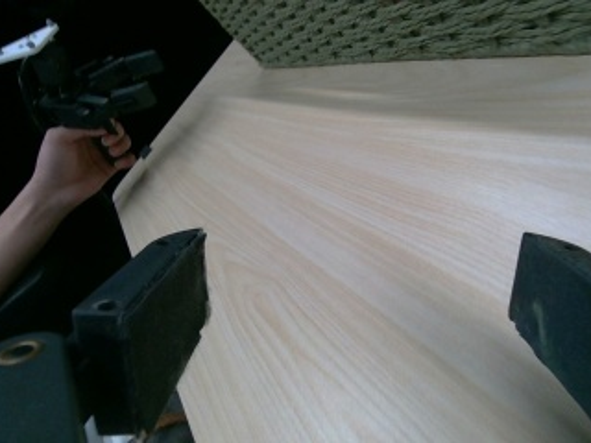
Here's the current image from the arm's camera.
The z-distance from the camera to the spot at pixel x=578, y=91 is 0.155 m.
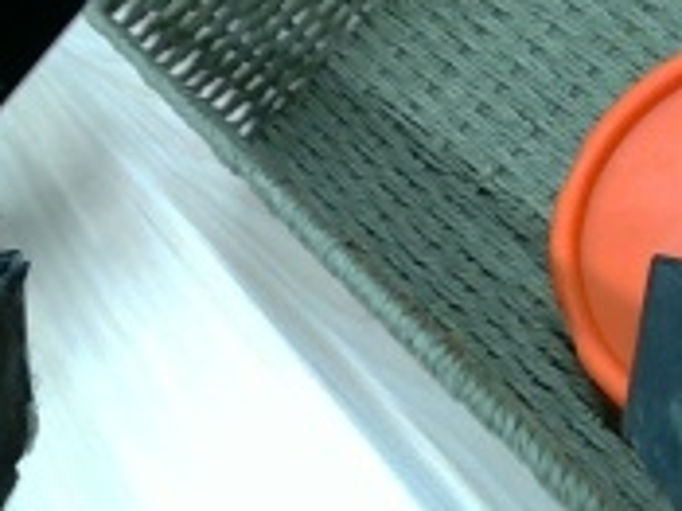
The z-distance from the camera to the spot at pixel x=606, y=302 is 0.283 m.
